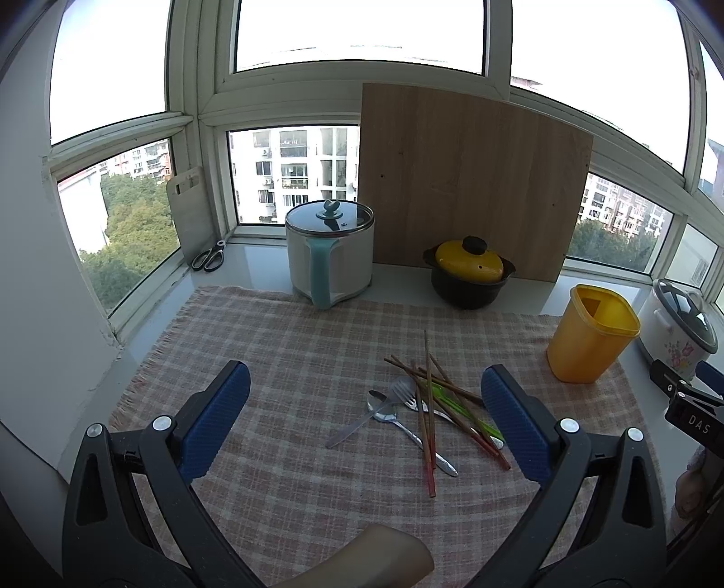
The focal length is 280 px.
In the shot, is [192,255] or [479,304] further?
[192,255]

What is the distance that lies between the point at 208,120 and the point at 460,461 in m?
0.852

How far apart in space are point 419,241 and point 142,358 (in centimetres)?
63.1

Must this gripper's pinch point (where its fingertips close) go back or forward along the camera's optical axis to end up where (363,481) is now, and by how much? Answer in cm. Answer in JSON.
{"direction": "forward", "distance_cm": 13.8}

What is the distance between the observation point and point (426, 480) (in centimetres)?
27.0

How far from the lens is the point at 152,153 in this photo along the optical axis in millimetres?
464

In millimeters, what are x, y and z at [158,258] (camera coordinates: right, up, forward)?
(-512, 70, 561)

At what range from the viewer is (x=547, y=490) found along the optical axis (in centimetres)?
4.2

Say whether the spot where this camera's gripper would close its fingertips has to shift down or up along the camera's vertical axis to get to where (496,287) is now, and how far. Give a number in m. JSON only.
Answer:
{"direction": "up", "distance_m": 0.032}

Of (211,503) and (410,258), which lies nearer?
(211,503)

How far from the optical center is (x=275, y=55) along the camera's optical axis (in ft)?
1.519

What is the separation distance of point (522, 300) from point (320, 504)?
1.866ft

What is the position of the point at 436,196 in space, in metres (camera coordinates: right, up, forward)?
(0.159, 0.193, 0.566)

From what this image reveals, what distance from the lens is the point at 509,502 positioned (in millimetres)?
230

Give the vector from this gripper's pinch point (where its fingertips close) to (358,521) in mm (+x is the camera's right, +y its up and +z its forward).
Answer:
(-4, -226, 97)

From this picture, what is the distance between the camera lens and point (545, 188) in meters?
0.515

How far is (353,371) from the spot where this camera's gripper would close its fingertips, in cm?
29.4

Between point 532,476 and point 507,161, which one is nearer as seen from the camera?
point 532,476

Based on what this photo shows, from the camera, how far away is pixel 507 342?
0.457 meters

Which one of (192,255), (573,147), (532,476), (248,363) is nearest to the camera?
(532,476)

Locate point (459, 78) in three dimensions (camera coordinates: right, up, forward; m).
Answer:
(0.204, 0.436, 0.440)

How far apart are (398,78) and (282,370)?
0.597 m

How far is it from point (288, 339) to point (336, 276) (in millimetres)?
136

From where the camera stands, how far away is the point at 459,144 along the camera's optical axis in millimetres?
500

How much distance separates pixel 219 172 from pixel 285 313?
448mm

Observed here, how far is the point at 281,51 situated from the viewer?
459 mm

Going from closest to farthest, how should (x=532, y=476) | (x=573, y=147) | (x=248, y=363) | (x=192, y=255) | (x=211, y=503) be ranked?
(x=532, y=476), (x=211, y=503), (x=248, y=363), (x=573, y=147), (x=192, y=255)
